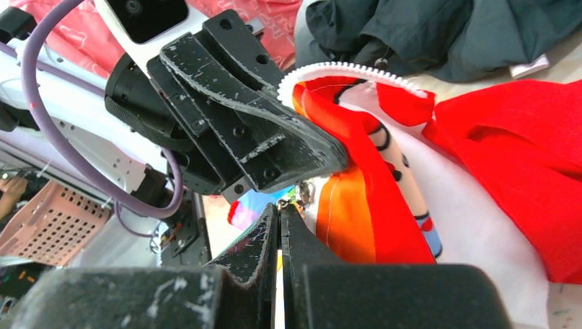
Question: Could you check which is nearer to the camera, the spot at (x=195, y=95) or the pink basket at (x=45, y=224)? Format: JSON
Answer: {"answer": "spot at (x=195, y=95)"}

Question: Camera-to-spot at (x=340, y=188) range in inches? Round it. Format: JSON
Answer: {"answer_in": 5}

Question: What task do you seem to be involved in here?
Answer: Handling a garment with a zipper

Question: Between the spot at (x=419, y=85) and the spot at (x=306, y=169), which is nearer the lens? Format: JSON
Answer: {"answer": "spot at (x=306, y=169)"}

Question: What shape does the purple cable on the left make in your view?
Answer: A curved loop

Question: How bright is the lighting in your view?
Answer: Bright, with washed-out white areas

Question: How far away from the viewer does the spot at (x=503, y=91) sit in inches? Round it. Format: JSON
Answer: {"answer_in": 11}

